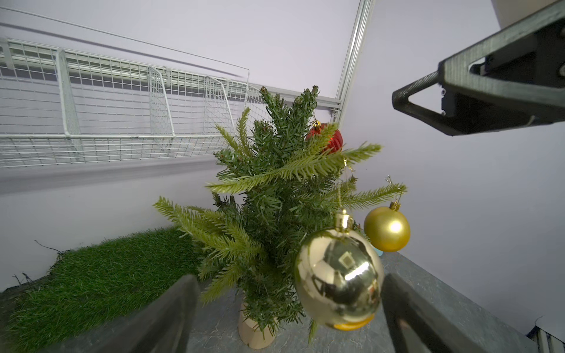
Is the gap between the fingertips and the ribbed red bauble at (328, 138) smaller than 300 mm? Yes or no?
yes
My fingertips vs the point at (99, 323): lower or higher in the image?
higher
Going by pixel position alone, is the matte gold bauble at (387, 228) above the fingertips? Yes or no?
yes
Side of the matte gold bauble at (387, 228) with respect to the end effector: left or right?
right
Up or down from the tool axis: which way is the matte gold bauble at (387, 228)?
down
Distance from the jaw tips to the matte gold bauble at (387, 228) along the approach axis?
141 mm
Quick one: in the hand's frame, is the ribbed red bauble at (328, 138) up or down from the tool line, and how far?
up: 32 mm
